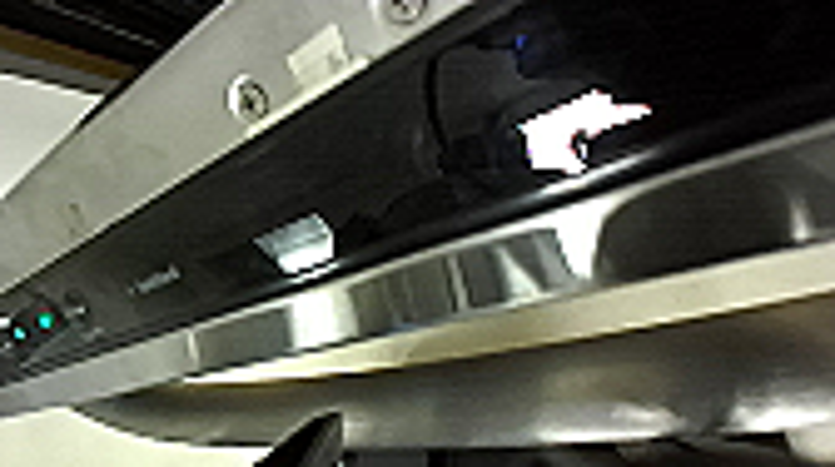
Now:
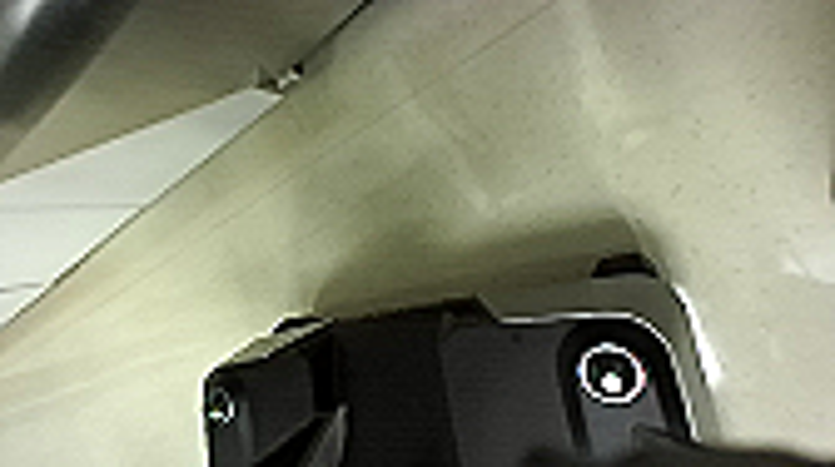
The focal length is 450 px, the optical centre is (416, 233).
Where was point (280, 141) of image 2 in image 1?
hidden
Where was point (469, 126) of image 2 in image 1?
hidden
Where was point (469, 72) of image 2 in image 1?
hidden
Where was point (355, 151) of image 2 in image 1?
hidden
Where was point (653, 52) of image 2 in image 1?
out of view
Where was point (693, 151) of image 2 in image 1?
out of view
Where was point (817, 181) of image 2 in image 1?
out of view
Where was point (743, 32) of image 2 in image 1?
out of view
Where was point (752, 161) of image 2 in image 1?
out of view
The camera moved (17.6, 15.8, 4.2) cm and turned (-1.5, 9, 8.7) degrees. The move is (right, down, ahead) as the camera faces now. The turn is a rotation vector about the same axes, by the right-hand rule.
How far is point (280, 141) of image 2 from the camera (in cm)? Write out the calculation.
Same point in image 1: hidden, so can't triangulate
Estimated depth ≈ 99.3 cm
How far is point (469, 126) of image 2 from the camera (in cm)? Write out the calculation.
Same point in image 1: hidden, so can't triangulate
Estimated depth ≈ 79.9 cm
